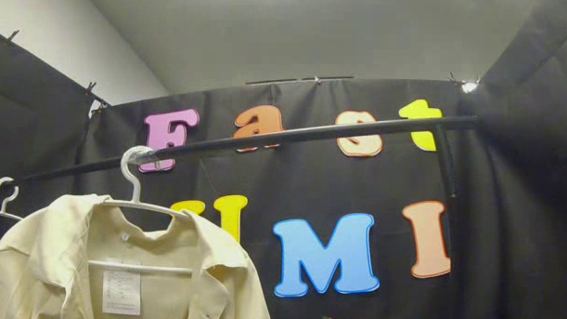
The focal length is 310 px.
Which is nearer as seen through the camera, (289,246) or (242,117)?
(289,246)

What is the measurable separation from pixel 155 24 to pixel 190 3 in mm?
467

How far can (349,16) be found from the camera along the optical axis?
2.416m

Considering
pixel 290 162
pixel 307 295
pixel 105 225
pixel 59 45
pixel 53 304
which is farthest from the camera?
pixel 59 45

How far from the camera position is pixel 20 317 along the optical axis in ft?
0.668

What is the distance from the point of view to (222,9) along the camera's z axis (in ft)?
7.801

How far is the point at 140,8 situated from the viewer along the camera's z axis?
88.83 inches

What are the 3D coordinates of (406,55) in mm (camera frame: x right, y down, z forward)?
(1296, -1254, 2751)

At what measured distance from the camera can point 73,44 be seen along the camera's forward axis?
187.6 centimetres

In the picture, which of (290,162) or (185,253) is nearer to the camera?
(185,253)

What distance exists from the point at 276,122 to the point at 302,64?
208.1 centimetres

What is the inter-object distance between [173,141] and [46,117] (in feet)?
2.062

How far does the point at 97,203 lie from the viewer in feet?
1.073

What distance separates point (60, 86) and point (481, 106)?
1897mm

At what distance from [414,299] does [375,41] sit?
8.707ft

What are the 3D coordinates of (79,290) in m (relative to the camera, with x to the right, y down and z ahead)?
(-0.236, 0.166, 0.253)

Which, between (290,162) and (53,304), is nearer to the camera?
(53,304)

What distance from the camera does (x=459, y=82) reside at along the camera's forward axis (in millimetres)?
1218

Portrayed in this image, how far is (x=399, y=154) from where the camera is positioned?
1070mm

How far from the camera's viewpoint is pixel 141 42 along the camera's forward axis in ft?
8.774

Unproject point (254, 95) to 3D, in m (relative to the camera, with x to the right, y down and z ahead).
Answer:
(-0.125, -0.335, 1.331)

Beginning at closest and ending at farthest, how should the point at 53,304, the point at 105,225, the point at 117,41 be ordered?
the point at 53,304 → the point at 105,225 → the point at 117,41

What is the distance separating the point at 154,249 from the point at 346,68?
3.074m
